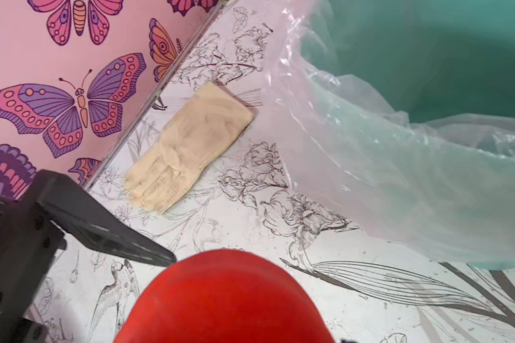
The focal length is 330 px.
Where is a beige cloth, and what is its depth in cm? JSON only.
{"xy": [213, 117], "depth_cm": 58.0}
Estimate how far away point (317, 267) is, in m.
0.418
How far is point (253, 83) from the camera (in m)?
0.579
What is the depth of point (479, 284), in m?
0.341
